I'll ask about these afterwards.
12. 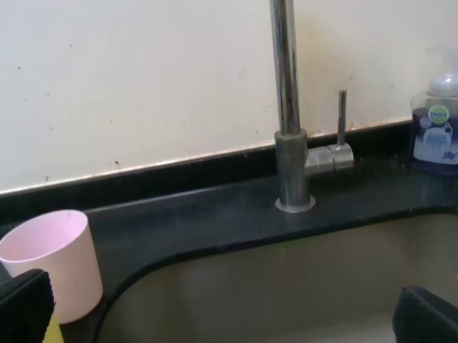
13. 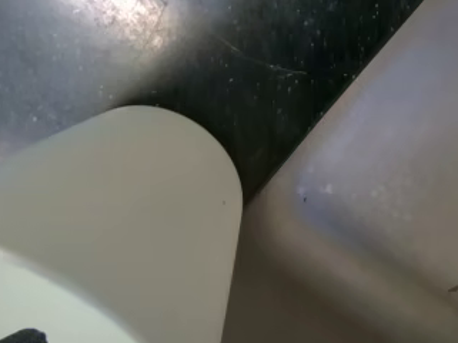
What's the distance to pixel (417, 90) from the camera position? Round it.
It's about 29 centimetres away.
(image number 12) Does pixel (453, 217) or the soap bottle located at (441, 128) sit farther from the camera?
The soap bottle located at (441, 128) is deeper.
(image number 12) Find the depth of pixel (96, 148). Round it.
Depth: 51 centimetres.
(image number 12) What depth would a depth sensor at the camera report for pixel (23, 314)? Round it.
8 centimetres from the camera.
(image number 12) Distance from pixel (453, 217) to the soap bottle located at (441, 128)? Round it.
I get 13 centimetres.
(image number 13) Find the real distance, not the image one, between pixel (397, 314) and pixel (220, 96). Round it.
Estimated: 30 centimetres.
